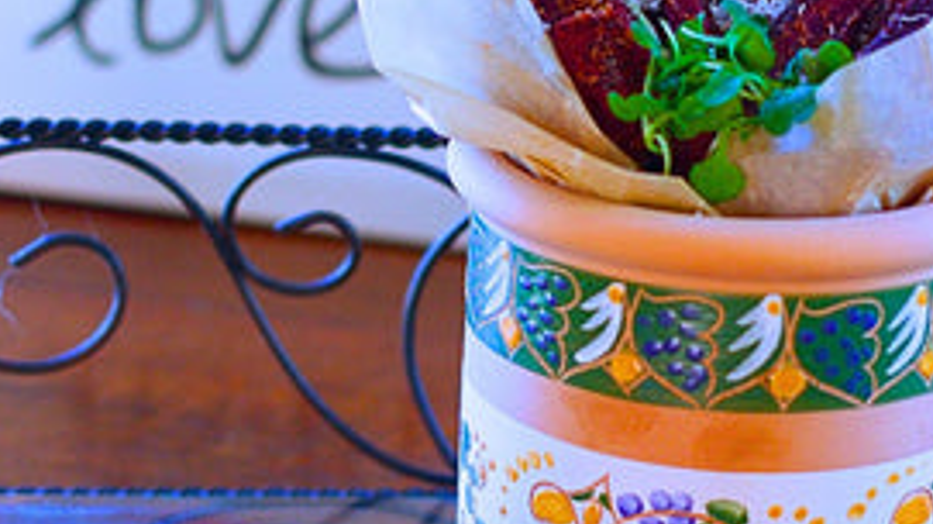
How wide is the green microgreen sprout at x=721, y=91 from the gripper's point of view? Approximately 4.6 cm
